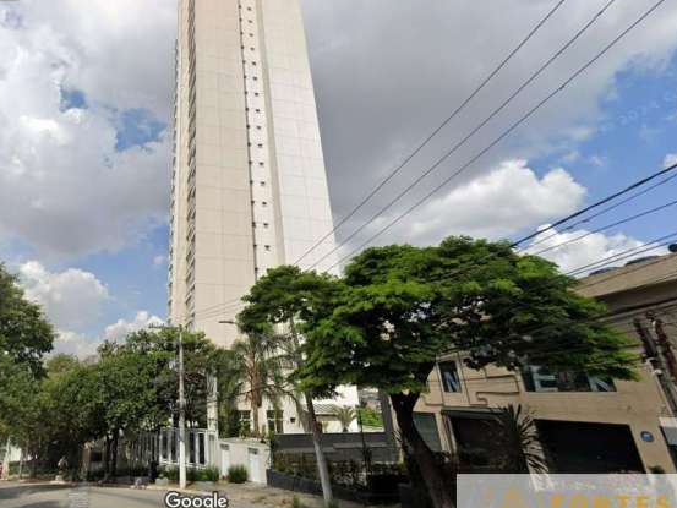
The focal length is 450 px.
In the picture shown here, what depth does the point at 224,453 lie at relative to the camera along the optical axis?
3003 centimetres

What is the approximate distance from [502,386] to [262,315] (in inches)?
462

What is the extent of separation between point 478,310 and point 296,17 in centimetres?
5666

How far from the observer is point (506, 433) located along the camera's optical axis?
44.4 feet

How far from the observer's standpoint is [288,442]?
3316 cm

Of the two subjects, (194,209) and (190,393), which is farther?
(194,209)

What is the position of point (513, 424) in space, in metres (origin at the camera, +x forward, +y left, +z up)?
(13.39, -5.17, -5.03)

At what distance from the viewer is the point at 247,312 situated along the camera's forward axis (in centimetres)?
2018

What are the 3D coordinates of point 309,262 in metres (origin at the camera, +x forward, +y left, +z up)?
(47.40, 3.14, -0.90)

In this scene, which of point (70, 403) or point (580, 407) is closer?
point (580, 407)

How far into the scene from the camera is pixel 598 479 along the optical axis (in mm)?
17007

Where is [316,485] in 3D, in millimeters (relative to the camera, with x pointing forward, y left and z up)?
(21281, 1051, -10901)

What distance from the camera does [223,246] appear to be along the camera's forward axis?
46.2m

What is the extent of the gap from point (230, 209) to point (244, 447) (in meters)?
26.8

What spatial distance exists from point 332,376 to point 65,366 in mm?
51646

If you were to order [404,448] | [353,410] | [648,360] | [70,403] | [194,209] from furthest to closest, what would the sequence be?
[194,209], [353,410], [70,403], [404,448], [648,360]

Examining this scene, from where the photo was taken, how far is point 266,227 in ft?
163

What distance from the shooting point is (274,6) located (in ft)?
191

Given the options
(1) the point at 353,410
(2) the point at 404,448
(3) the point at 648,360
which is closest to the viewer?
(3) the point at 648,360

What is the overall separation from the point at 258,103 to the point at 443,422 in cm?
4414

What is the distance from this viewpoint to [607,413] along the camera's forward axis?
16.7 meters

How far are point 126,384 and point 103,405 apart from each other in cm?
189

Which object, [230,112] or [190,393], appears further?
[230,112]
